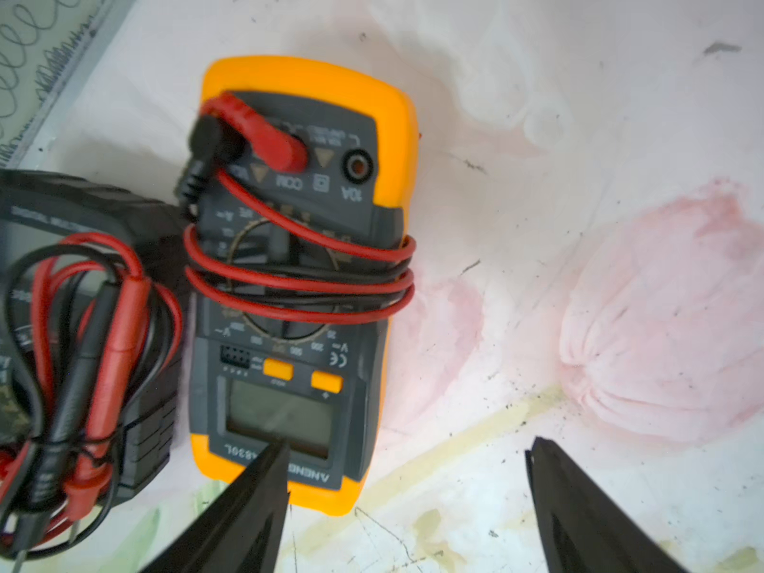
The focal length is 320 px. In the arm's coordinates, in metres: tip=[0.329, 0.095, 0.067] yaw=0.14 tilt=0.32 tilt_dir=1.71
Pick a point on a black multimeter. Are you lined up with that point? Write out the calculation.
Black multimeter: at (33, 206)
Going straight down, the gripper lands at: (411, 376)
Error right in the image ≈ -0.128 m
Error up in the image ≈ 0.071 m
Image right, in the arm's axes = (cos(yaw), sin(yaw)) = (cos(0.14), sin(0.14)) = (0.990, 0.140)
Image up, in the arm's axes = (-sin(yaw), cos(yaw)) = (-0.140, 0.990)
Move = error right × image right + error up × image up = -0.128 × (0.990, 0.140) + 0.071 × (-0.140, 0.990) = (-0.137, 0.052) m
New position = tip + move = (0.329, 0.095) + (-0.137, 0.052) = (0.192, 0.147) m
Length of the move = √((-0.137)² + 0.052²) = 0.147 m
Lined up (within 0.02 m)? 0.147 ≥ 0.02, so no
